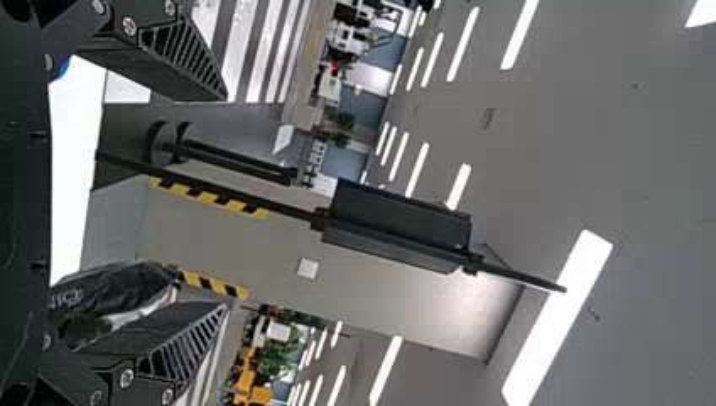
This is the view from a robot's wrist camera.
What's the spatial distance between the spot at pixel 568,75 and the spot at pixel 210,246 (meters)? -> About 2.94 m
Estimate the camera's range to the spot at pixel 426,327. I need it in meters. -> About 2.63 m
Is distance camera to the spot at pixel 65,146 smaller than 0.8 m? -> Yes
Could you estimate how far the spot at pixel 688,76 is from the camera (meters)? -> About 1.80 m
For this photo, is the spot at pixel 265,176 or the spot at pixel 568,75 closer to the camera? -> The spot at pixel 265,176
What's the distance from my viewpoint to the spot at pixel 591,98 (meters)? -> About 2.45 m
